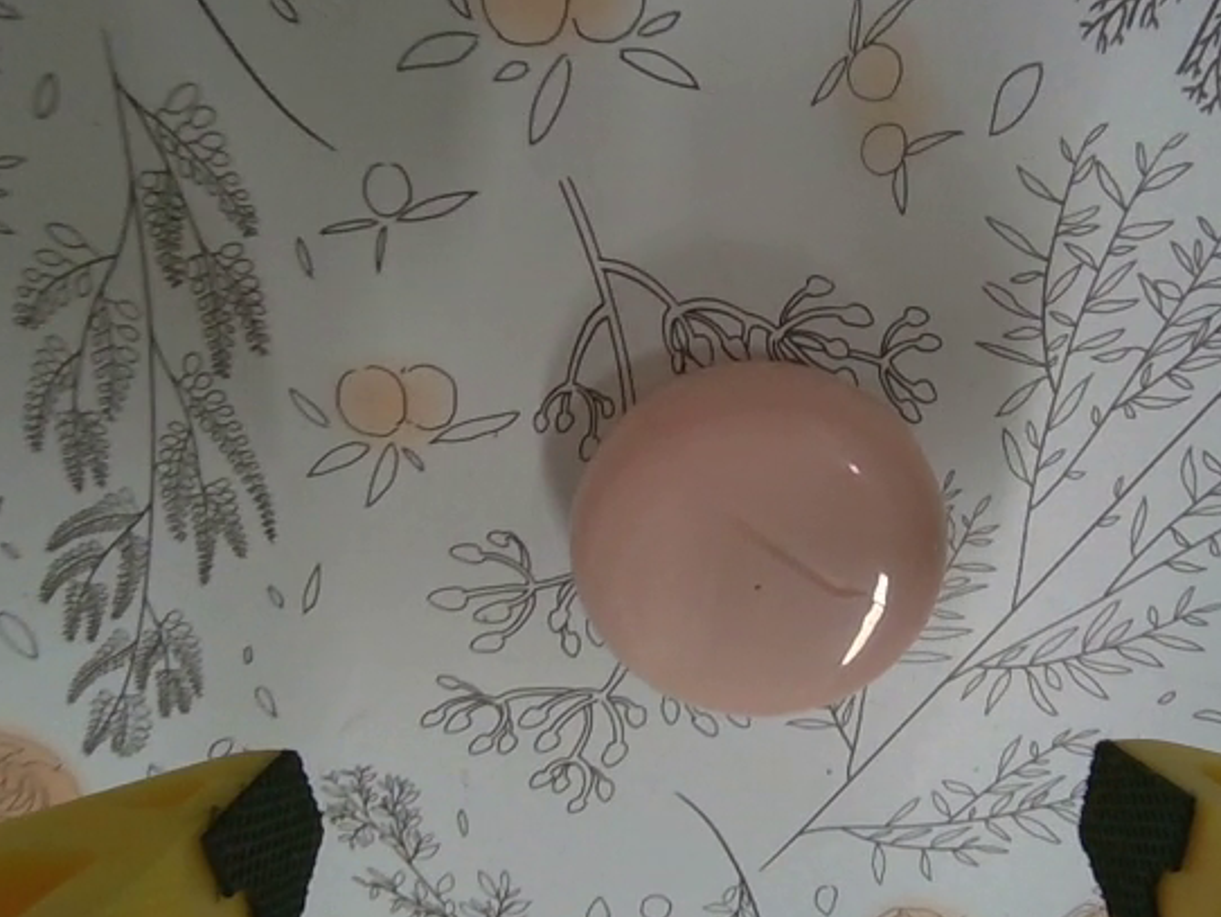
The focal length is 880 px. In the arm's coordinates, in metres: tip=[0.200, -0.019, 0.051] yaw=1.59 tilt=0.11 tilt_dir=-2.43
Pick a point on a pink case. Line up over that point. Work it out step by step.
Pink case: pixel (758, 535)
Spot straight below the gripper: (712, 650)
Error right in the picture ≈ 0.006 m
Error up in the picture ≈ 0.017 m
Picture right, in the arm's axes = (cos(yaw), sin(yaw)) = (cos(1.59), sin(1.59)) = (-0.019, 1.000)
Picture up, in the arm's axes = (-sin(yaw), cos(yaw)) = (-1.000, -0.019)
Move = error right × picture right + error up × picture up = 0.006 × (-0.019, 1.000) + 0.017 × (-1.000, -0.019) = (-0.017, 0.006) m
Target = tip + move = (0.200, -0.019) + (-0.017, 0.006) = (0.183, -0.013) m
Distance to move = √((-0.017)² + 0.006²) = 0.018 m
Already lined up (within 0.02 m)? 0.018 < 0.02, so yes
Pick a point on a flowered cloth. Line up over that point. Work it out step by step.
Flowered cloth: pixel (302, 183)
Spot straight below the gripper: (712, 650)
Error right in the picture ≈ -0.053 m
Error up in the picture ≈ 0.060 m
Picture right, in the arm's axes = (cos(yaw), sin(yaw)) = (cos(1.59), sin(1.59)) = (-0.019, 1.000)
Picture up, in the arm's axes = (-sin(yaw), cos(yaw)) = (-1.000, -0.019)
Move = error right × picture right + error up × picture up = -0.053 × (-0.019, 1.000) + 0.060 × (-1.000, -0.019) = (-0.059, -0.054) m
Target = tip + move = (0.200, -0.019) + (-0.059, -0.054) = (0.141, -0.073) m
Distance to move = √((-0.059)² + (-0.054)²) = 0.080 m
Already lined up (within 0.02 m)? 0.080 ≥ 0.02, so no
